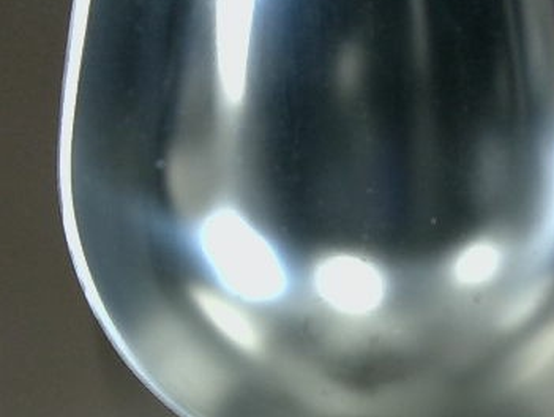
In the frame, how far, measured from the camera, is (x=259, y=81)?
126 millimetres

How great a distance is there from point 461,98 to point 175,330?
62mm

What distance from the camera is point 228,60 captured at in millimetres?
126

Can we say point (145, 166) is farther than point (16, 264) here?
No

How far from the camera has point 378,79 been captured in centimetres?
12.6

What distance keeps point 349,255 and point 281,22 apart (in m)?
0.041

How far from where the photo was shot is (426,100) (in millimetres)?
126

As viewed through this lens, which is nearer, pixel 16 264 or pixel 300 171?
pixel 300 171

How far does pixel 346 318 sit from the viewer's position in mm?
123

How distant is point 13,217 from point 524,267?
108mm

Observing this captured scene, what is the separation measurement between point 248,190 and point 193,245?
0.043ft

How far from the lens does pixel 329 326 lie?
0.123 metres

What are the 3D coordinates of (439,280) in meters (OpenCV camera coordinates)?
(0.028, 0.012, 0.125)

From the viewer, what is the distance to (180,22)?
125 millimetres

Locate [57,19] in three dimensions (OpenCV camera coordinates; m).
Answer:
(-0.045, -0.038, 0.155)

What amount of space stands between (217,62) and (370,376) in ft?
0.192

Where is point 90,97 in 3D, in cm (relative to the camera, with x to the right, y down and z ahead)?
(-3.0, -1.8, 12.1)

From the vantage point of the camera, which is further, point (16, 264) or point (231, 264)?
point (16, 264)

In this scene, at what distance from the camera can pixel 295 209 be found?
4.90 inches

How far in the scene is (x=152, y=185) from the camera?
122 mm
